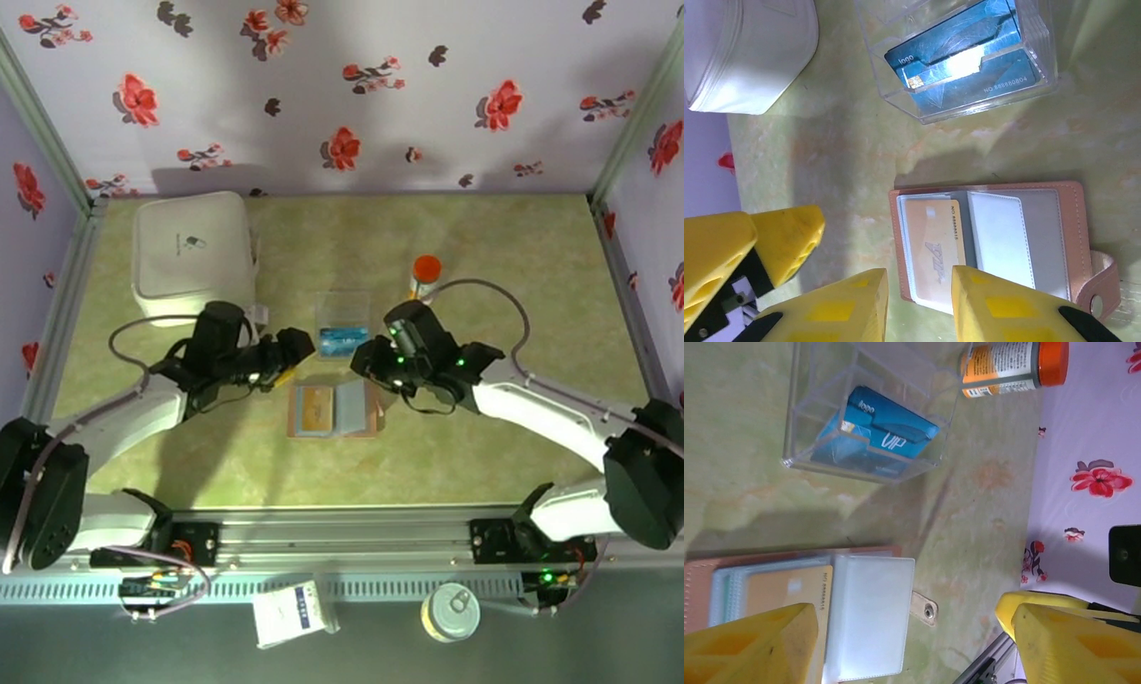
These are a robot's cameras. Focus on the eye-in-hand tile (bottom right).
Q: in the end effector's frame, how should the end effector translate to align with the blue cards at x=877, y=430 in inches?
1.0 to the left; 1.2 up
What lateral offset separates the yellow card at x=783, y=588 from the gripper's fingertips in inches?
3.0 to the left
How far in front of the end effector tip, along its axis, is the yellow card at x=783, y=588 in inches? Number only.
1.9
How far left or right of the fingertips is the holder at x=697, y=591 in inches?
4.1 to the left
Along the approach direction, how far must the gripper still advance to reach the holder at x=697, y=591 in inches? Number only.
1.1
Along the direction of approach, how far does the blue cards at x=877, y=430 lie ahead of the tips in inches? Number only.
4.6
